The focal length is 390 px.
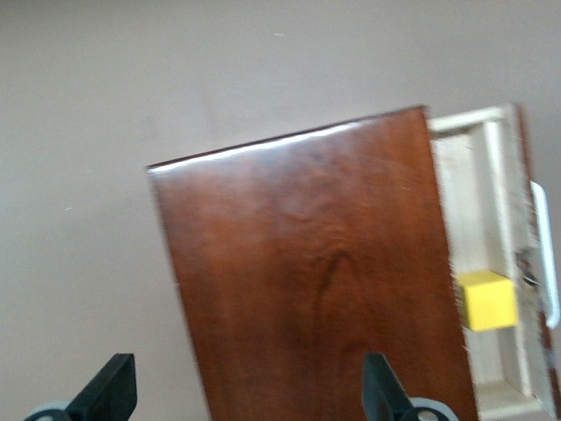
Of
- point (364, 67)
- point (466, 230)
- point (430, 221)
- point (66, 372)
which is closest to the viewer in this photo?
point (430, 221)

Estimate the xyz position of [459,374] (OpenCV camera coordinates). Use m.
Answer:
(0.170, 0.156, 0.365)

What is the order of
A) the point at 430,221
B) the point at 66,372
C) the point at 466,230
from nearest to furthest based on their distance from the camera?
the point at 430,221 < the point at 466,230 < the point at 66,372

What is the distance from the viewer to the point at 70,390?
1.923 ft

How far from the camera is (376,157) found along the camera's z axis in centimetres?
34.9

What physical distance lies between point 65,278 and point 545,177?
719 millimetres

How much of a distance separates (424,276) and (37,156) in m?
0.548

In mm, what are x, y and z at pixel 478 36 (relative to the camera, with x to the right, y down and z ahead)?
(272, -239, 542)

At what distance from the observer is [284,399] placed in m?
0.368

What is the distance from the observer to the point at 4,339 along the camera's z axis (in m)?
0.581

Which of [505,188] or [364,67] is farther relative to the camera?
[364,67]

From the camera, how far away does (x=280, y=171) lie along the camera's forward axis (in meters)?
0.351

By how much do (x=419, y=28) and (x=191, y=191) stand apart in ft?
1.331

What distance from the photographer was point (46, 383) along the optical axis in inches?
23.06

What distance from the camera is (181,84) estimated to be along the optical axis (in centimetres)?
55.1

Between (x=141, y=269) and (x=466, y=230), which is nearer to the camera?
(x=466, y=230)

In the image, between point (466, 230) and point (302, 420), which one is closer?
point (302, 420)

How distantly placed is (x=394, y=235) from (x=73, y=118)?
47.7cm

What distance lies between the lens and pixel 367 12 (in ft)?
1.777

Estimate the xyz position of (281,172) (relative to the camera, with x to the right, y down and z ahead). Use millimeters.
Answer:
(1, -34, 351)

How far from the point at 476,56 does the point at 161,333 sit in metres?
0.605

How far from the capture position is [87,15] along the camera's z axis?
1.786 feet

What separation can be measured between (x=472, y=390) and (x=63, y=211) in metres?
0.570
